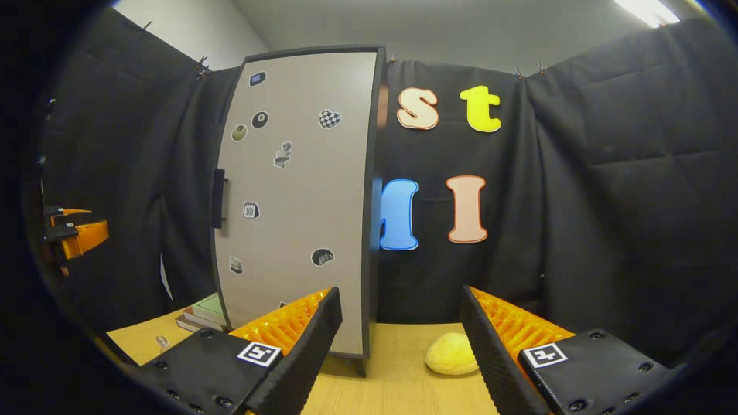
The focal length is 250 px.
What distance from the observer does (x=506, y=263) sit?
2.916ft

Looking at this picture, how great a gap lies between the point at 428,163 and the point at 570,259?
72.6cm

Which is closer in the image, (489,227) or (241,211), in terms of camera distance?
(241,211)

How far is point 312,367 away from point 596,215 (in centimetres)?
93.7

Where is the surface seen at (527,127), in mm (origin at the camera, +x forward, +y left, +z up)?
(896, -712, 409)

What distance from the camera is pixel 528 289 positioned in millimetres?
808

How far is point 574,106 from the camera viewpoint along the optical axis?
0.669m

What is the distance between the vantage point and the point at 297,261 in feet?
1.565

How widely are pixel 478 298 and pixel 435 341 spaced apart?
0.667m

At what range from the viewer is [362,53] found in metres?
0.482

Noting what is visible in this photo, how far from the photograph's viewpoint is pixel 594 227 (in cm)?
58.9

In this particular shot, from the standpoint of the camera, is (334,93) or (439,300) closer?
(334,93)

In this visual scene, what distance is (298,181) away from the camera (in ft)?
1.577

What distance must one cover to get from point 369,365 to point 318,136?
2.098 ft

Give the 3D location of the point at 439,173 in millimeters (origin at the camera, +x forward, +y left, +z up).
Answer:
(1000, -296, 161)

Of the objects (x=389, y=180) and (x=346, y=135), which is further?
(x=389, y=180)

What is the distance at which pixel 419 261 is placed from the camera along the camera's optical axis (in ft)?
3.219

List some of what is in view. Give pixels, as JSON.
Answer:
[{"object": "table", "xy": [401, 399]}]
